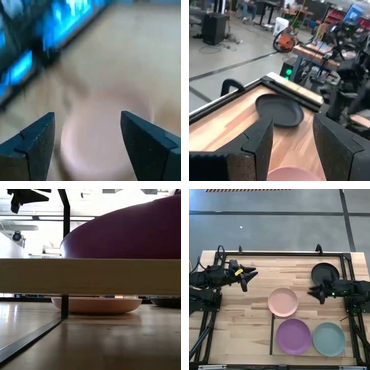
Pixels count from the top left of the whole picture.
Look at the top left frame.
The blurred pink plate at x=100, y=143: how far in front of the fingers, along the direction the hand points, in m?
around 0.172 metres

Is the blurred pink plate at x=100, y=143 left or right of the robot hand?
right

